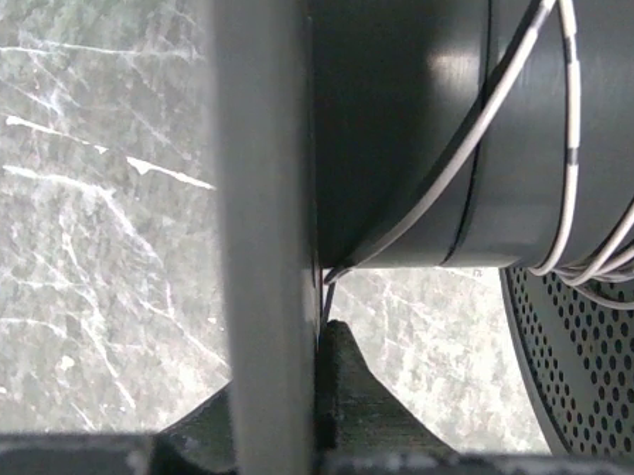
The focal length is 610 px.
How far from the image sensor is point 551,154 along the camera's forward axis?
0.085 m

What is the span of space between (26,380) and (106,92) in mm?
254

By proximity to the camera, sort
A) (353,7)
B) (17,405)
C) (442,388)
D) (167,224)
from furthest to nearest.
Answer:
(17,405) > (167,224) > (442,388) > (353,7)

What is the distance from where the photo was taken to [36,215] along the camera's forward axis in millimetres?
520

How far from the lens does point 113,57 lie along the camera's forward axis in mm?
501

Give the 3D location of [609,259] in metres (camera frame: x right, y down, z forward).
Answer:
(0.049, 0.004, 0.100)

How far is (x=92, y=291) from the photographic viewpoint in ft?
1.680

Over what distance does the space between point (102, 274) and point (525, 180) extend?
47.2 cm

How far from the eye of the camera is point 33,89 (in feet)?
1.694

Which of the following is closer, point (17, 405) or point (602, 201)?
point (602, 201)

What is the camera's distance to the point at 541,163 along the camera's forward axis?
0.086 m

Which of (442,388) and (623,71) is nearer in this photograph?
(623,71)

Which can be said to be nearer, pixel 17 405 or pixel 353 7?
pixel 353 7

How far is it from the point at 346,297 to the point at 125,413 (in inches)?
8.35

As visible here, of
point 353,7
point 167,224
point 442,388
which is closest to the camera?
point 353,7

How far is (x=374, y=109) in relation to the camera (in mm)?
83

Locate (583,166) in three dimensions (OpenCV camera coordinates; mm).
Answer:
(38, -10, 86)

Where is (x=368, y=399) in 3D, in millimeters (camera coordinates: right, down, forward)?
(8, 25, 93)

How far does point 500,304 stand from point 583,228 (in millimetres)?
365

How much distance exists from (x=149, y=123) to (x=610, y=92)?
1.493 ft

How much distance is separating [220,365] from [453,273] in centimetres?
19.9

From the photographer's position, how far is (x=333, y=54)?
3.17 inches

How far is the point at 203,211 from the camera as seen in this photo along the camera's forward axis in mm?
491
